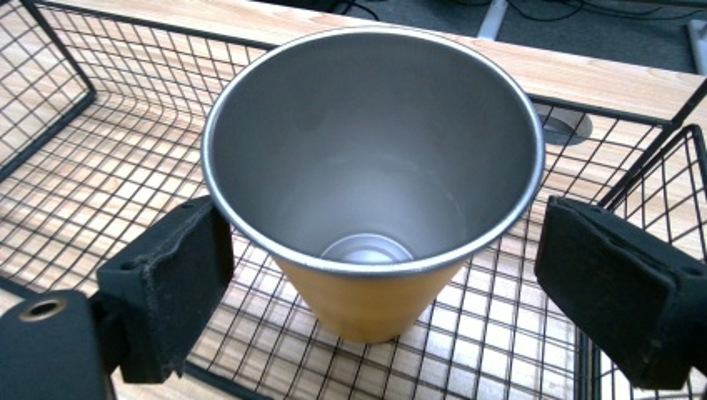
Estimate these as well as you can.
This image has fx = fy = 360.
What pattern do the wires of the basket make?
A criss-cross grid
Please identify which of the surface at column 527, row 74 and the orange-yellow outer wall at column 369, row 304 is nearest the camera.
That's the orange-yellow outer wall at column 369, row 304.
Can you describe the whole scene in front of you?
A metal cup with a grey inside and a yellow-orange outside stands in a black wire basket, between my two dark gripper fingers. The basket rests on a light wood-grain surface. Beyond the surface's edge, there is a dark floor with some cables.
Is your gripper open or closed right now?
Open
what is distance of the surface at column 240, row 75 to the camera
Estimated at 9.3 cm.
What's the depth to the surface at column 601, row 194?
21.5 cm from the camera.
How far is the surface at column 484, row 169 from me, looking through this camera?
Estimated at 11.4 cm.
